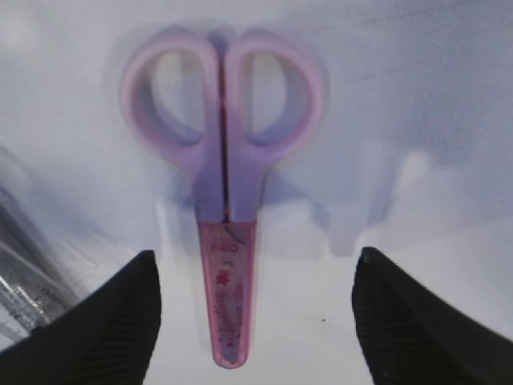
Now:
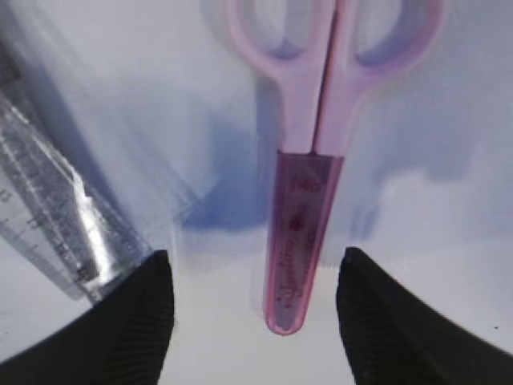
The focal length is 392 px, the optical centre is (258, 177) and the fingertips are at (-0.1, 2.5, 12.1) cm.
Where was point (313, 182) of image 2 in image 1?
[231, 244]
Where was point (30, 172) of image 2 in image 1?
out of view
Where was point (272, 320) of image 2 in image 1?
[218, 356]
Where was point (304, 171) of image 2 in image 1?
[221, 236]
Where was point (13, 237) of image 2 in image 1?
out of view
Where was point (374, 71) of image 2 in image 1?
[269, 151]
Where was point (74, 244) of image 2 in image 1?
[25, 310]
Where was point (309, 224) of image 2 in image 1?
[235, 278]
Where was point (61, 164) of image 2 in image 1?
[15, 247]
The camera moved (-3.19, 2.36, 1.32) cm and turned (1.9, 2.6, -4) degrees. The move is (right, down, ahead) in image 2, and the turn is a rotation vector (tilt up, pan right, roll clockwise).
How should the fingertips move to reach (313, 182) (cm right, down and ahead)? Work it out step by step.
Match in image 1: (231, 244)
Lens distortion: small
Corrected for the turn = (231, 244) rotated by (-1.9, -2.6, 4) degrees = (208, 255)
Parallax in x = 208 - 313 = -105 px
Pixels from centre = 208 - 258 = -50 px
Depth = (focal length * move right - pixels from centre * move ahead) / parallax = (392 * (-3.19) - (-50) * 1.32) / (-105) = (-1250.48 - (-66)) / (-105) = -1184.48 / (-105) = 11.3 cm
Right of the camera = (x - centre x) * depth / focal length = (313 - 258) * 11.3 / 392 = 1.6 cm
Down from the camera = (y - centre y) * depth / focal length = (182 - 177) * 11.3 / 392 = 0.1 cm
Offset = (right, down, depth) - fingertips = (1.6, 0.1, 11.3) - (-0.1, 2.5, 12.1) = (1.7, -2.4, -0.8) cm
Between the fingers? no
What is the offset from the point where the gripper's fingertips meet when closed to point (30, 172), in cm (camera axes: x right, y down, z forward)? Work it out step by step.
Match in image 1: out of view, so can't triangulate
Estimated depth ≈ 10.3 cm
Right of the camera = (x - centre x) * depth / focal length = (30 - 258) * 10.3 / 392 = -6.0 cm
Down from the camera = (y - centre y) * depth / focal length = (172 - 177) * 10.3 / 392 = -0.1 cm
Offset = (right, down, depth) - fingertips = (-6.0, -0.1, 10.3) - (-0.1, 2.5, 12.1) = (-5.9, -2.6, -1.8) cm
Between the fingers? no
